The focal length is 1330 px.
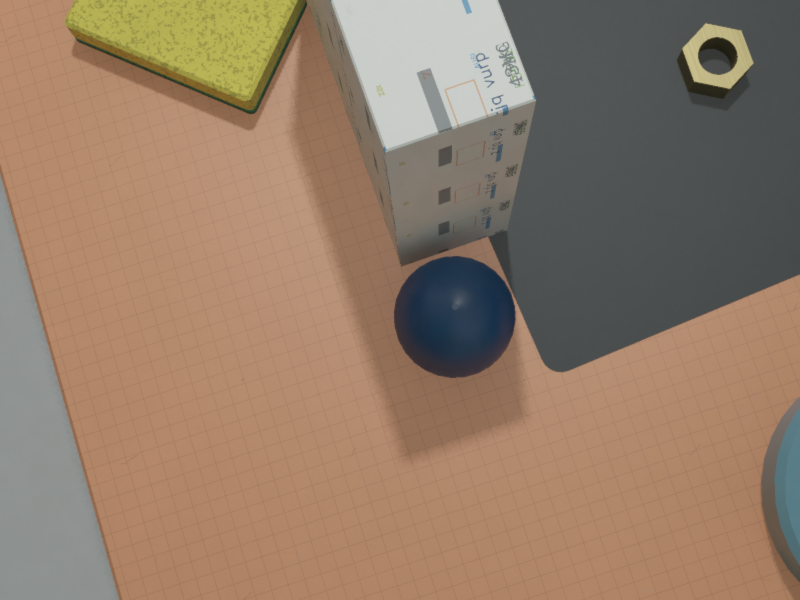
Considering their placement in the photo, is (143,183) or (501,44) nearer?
(501,44)

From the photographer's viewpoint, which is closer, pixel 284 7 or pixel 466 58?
pixel 466 58

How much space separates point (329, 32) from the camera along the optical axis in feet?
1.93

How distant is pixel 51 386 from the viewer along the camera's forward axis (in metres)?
1.37

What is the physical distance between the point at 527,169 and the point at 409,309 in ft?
0.37

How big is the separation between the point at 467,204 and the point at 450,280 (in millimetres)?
43

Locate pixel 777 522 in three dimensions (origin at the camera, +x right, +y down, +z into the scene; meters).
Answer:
(0.180, 0.106, 0.638)

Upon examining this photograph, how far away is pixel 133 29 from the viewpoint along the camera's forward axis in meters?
0.69

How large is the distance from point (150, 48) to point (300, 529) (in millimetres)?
258

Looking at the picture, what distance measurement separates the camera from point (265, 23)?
0.69 meters

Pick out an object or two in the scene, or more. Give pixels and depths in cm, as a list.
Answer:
- nut (719, 42): 69.6 cm

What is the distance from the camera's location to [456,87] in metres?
0.49

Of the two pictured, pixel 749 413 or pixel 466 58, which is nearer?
pixel 466 58

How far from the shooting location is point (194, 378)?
0.68 m

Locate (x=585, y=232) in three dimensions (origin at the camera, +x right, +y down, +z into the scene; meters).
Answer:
(0.096, -0.035, 0.691)

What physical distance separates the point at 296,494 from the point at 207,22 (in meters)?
0.25

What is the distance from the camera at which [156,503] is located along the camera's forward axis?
674mm

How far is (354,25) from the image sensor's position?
1.612ft
